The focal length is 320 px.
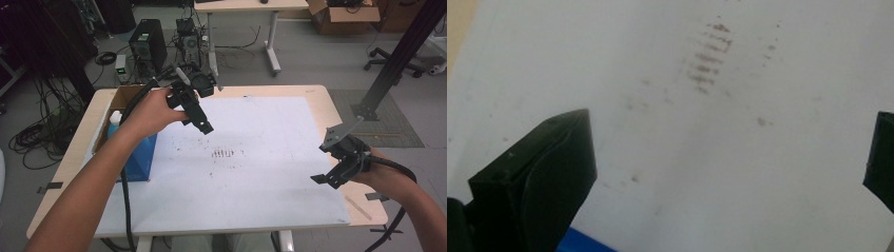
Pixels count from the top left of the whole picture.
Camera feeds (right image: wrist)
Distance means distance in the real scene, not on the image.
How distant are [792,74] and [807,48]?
30 mm

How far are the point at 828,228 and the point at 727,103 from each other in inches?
6.25

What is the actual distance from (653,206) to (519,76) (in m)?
0.205

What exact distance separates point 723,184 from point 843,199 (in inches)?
4.66

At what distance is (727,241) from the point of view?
32.5cm

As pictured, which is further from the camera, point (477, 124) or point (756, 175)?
point (477, 124)

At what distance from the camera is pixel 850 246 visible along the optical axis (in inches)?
11.86

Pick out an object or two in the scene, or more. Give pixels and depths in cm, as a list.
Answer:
- sheet [827, 10]: 29.4 cm

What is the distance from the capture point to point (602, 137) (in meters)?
0.346

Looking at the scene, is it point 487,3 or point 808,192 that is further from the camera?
point 487,3

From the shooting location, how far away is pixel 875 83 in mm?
289

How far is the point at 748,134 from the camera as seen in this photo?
0.315 metres

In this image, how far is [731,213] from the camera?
1.058ft

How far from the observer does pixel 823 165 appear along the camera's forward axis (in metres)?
0.302

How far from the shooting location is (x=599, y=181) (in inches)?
13.74

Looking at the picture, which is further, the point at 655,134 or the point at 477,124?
the point at 477,124

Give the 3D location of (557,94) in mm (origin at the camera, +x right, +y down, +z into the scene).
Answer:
(-122, -35, 355)

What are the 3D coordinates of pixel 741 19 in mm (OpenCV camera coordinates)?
(72, -108, 311)
